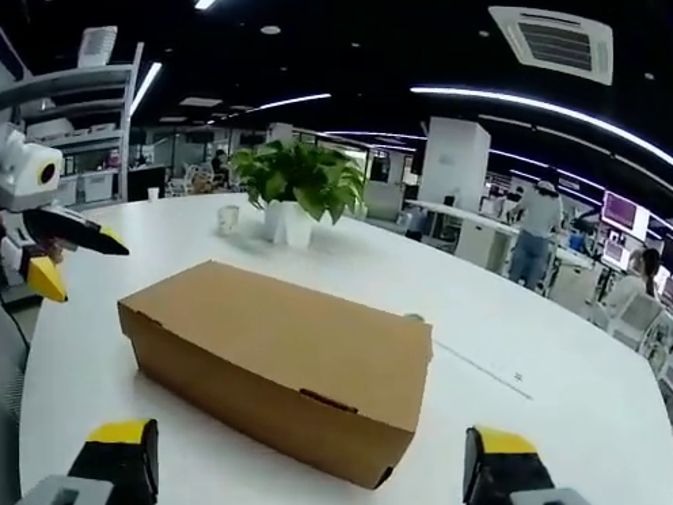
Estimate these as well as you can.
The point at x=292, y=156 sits 699 mm from the camera.
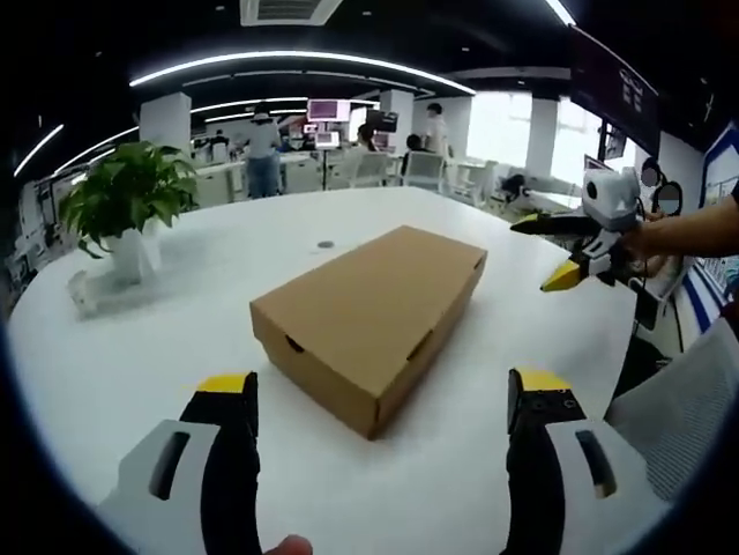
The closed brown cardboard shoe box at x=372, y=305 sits 223 mm from the camera.
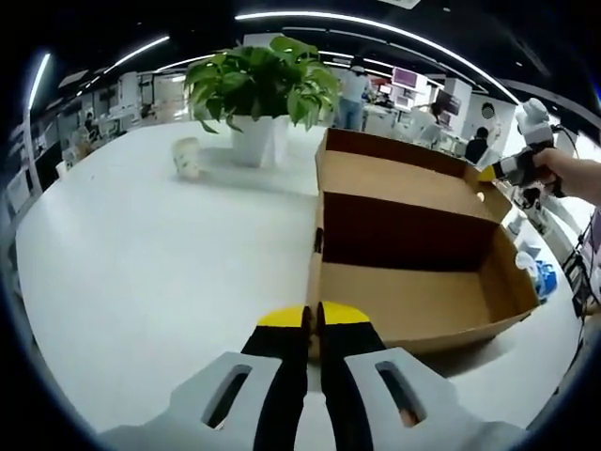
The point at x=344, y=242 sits 243 mm from the camera.
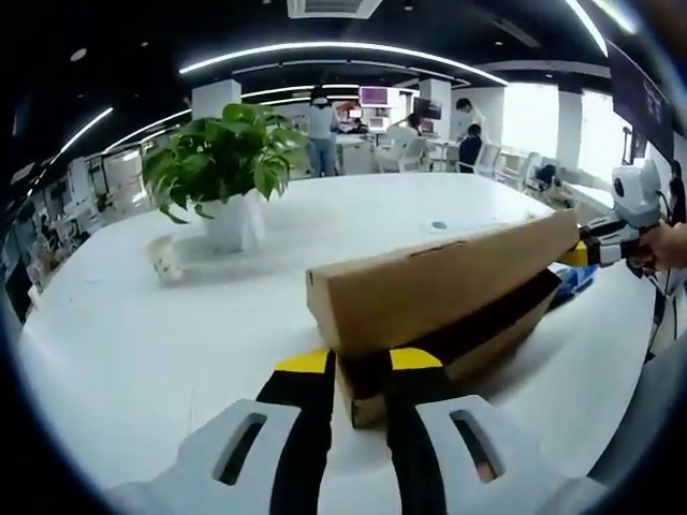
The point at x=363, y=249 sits 448 mm from the camera.
